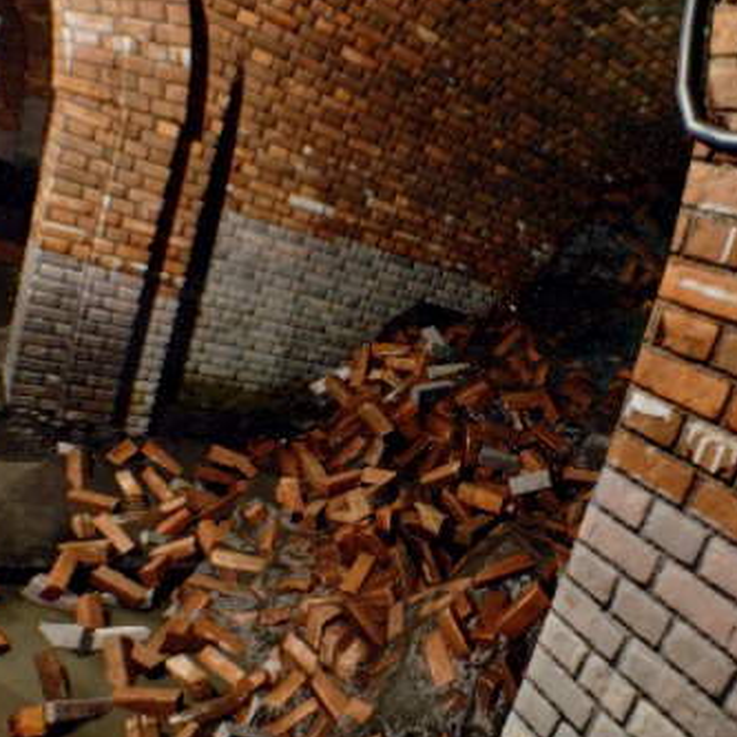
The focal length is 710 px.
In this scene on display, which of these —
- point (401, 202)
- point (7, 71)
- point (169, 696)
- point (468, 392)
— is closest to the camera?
point (169, 696)

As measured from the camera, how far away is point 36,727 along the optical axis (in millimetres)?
3148

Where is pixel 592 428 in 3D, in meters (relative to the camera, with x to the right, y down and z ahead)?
(1.59, 0.43, 4.82)

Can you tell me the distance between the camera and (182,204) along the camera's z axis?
17.3ft

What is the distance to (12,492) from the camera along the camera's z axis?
4.86 meters

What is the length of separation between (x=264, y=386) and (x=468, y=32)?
3.17 m

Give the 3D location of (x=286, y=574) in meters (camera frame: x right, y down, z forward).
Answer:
(-0.46, 1.22, 4.17)

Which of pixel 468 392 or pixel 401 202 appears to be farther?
pixel 401 202

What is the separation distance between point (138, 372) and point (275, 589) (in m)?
2.15

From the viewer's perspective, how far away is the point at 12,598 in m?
4.15

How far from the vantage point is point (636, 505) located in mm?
1402

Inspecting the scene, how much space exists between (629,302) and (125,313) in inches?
155

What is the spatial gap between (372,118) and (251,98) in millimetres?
922

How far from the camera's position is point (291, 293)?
6.00m

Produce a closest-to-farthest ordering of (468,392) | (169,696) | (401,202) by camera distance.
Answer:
(169,696)
(468,392)
(401,202)

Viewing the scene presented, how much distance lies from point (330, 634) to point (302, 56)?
12.8 ft

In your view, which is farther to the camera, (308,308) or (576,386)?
(308,308)

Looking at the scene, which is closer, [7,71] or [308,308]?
[308,308]

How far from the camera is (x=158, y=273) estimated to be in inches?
211

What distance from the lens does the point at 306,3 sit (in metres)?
5.06

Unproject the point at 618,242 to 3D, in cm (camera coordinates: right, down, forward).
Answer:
(239, -117, 655)

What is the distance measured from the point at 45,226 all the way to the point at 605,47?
166 inches

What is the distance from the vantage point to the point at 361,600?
4004 mm
